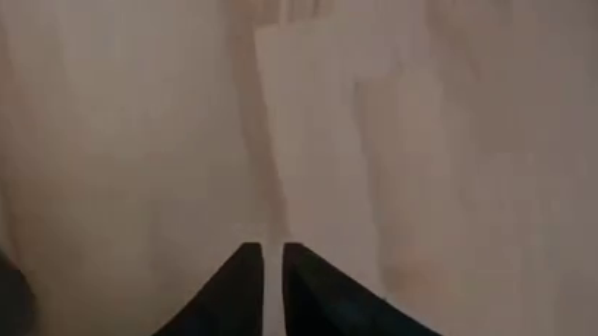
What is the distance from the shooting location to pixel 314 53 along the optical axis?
0.252m

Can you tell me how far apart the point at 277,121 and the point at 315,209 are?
5.0 centimetres

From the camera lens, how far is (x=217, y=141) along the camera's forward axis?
24.2 centimetres

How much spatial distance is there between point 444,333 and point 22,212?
23.5cm

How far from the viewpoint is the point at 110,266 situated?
0.231 metres

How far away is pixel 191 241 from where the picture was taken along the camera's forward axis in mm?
240

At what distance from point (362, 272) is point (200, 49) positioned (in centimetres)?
14.5

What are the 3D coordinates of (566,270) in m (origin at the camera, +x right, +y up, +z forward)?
(0.150, -0.059, 0.288)

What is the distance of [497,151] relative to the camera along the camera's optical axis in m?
0.276

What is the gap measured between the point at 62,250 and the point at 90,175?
4.1 centimetres

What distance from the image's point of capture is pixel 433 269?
270 mm

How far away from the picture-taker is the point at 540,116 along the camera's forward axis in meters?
0.282

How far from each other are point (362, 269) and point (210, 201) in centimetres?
9.0

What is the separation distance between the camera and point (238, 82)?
0.798 feet

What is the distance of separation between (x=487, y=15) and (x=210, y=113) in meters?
0.158

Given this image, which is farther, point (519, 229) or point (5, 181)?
point (519, 229)

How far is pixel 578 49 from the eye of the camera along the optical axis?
284 millimetres

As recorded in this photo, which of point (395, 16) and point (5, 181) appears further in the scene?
point (395, 16)

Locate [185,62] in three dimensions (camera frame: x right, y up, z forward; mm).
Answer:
(-58, 53, 237)

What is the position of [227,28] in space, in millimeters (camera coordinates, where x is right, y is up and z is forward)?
(-37, 71, 241)
